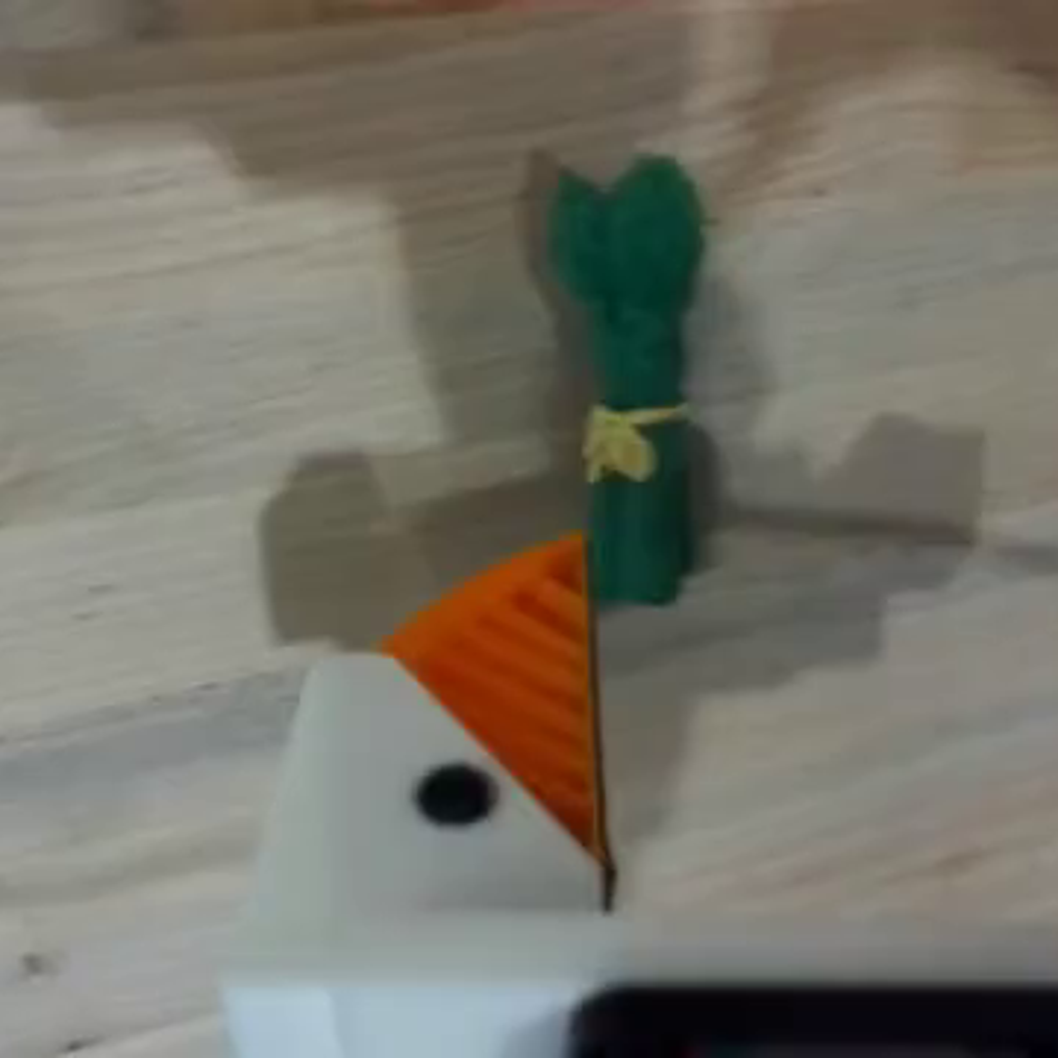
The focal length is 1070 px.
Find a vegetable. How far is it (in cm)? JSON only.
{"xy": [633, 365], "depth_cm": 23.3}
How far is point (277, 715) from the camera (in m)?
0.259
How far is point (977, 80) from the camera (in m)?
0.258
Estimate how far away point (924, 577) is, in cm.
29.8
